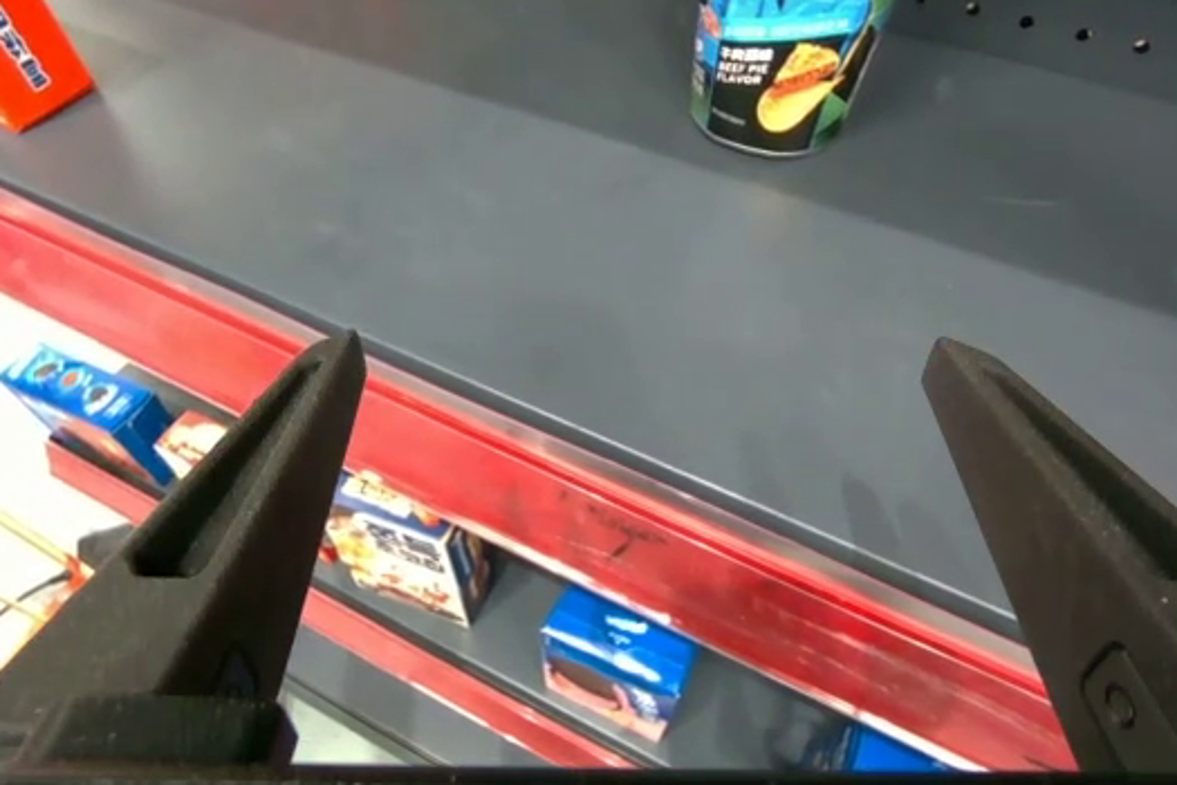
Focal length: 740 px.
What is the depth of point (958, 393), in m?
0.115
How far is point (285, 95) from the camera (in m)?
0.341
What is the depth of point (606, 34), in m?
0.385
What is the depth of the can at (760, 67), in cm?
30.3
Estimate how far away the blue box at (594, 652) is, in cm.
43.0
